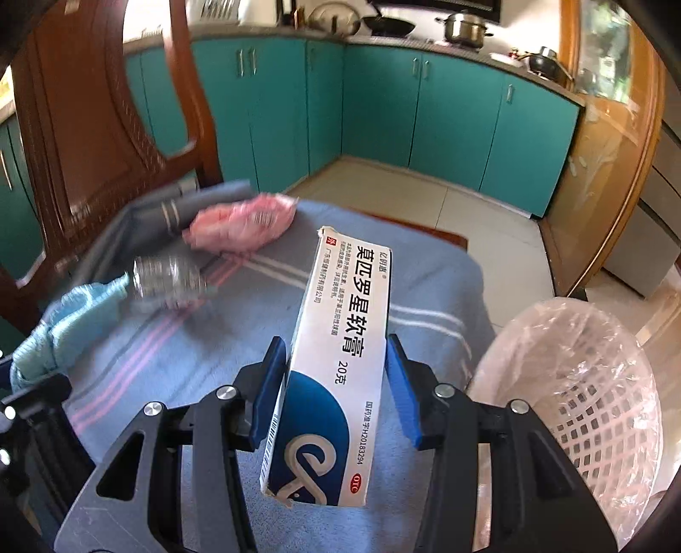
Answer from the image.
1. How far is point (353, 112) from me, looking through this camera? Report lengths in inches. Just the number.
49.5
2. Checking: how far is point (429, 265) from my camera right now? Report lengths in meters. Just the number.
0.251
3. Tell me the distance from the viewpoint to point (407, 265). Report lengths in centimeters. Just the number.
25.4
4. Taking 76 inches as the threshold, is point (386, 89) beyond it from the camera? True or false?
false
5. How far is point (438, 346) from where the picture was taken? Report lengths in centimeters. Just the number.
18.8
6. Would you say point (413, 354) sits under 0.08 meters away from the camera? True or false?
false
